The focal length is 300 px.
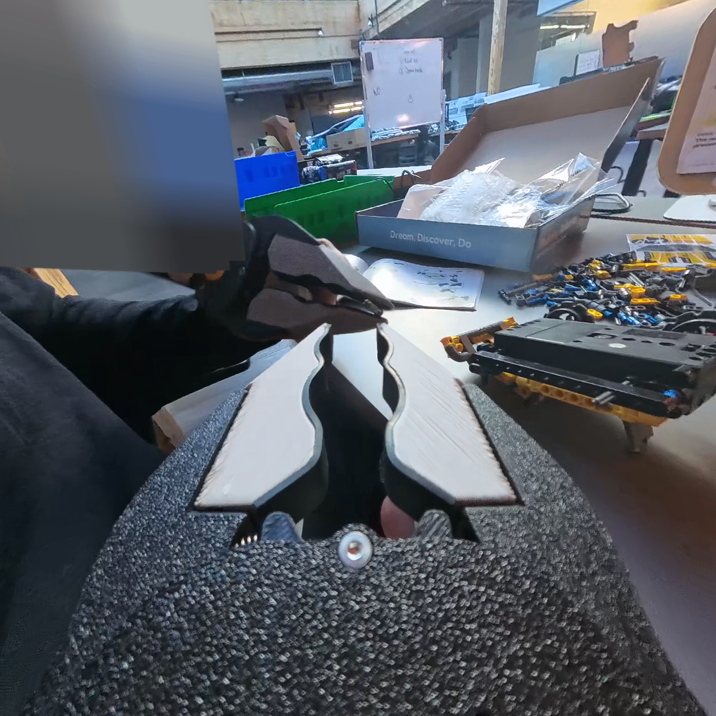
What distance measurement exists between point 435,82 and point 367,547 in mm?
3943

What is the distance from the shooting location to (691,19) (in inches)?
141.72

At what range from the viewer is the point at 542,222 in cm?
45.5

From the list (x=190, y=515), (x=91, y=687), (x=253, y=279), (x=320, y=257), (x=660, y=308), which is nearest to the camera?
(x=91, y=687)

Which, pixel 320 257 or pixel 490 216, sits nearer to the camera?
pixel 320 257

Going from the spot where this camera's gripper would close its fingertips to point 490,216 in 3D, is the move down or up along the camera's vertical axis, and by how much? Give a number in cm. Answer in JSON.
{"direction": "up", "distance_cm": 22.4}

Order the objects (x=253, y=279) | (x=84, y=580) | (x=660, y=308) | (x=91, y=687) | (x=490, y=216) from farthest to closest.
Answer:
1. (x=490, y=216)
2. (x=660, y=308)
3. (x=253, y=279)
4. (x=84, y=580)
5. (x=91, y=687)

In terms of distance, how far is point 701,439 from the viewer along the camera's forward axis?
0.183m

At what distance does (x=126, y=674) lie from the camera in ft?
0.127

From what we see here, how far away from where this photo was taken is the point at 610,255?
40.2 cm

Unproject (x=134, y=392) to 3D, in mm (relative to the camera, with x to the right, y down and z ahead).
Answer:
(-247, 38, 332)

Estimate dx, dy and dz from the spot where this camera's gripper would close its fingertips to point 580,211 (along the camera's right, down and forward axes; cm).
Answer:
(32.9, -20.2, 29.0)

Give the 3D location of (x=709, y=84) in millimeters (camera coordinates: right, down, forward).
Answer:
(450, -350, 384)

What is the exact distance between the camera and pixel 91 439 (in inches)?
7.33

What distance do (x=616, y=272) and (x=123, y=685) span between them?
0.489 meters

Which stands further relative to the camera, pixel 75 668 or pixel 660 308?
pixel 660 308

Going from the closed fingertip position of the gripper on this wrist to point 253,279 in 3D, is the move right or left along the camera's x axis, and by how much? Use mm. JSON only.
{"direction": "left", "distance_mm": 76}

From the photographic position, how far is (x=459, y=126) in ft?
14.448

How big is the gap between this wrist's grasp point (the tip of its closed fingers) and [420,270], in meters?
0.335

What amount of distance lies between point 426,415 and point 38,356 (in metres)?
0.265

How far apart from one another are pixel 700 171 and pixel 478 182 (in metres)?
0.272

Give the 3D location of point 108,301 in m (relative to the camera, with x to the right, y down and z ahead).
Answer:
(-0.273, -0.062, 0.329)

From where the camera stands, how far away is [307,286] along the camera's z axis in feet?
0.679

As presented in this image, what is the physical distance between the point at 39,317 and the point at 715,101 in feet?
2.670

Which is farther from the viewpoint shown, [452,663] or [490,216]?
[490,216]

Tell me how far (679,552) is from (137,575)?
0.216m

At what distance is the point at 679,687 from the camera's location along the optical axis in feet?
0.135
